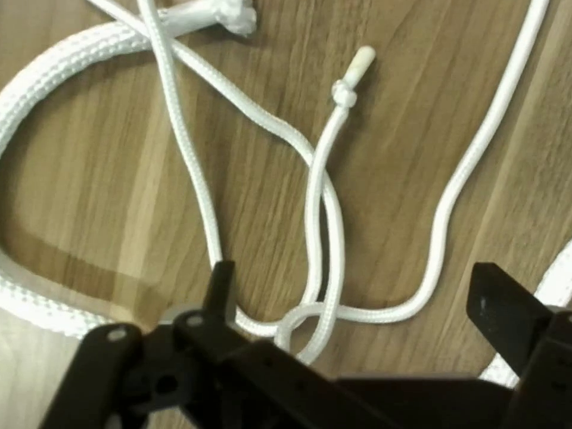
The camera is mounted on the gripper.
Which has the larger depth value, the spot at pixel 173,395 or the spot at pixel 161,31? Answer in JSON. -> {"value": "spot at pixel 161,31"}
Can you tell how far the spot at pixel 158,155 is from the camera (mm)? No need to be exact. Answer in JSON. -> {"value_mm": 204}
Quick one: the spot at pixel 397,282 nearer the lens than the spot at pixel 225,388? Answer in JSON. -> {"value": false}
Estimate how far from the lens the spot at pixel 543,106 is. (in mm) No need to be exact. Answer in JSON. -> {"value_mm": 200}
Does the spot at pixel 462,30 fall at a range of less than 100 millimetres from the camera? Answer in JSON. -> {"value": false}
